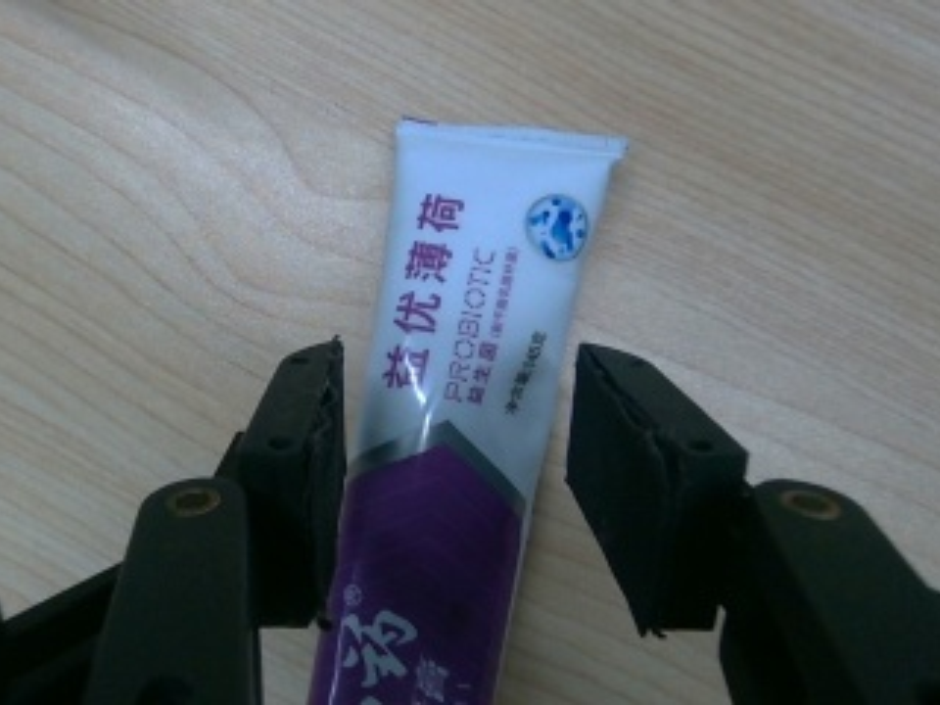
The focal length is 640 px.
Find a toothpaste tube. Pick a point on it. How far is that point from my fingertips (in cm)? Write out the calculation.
Where the fingertips would meet: at (454, 389), depth ≈ 11.2 cm
Toothpaste tube: at (497, 198), depth ≈ 12.1 cm
Ahead = object depth - fingertip depth = 12.1 - 11.2 = 0.9 cm
Right of the fingertips ≈ 0.9 cm
Down from the fingertips ≈ -3.6 cm
Straight-line distance = √(ahead² + right² + down²) = √(0.9² + 0.9² + (-3.6)²) = 3.8 cm
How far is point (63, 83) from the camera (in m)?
0.146
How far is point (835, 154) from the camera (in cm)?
13.0
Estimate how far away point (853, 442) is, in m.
0.126
